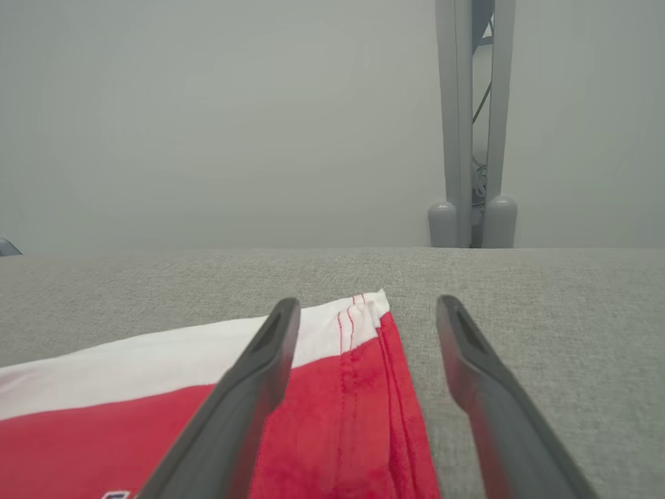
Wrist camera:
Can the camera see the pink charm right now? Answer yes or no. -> no
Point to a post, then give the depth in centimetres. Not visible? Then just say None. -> 458,125, 40 centimetres
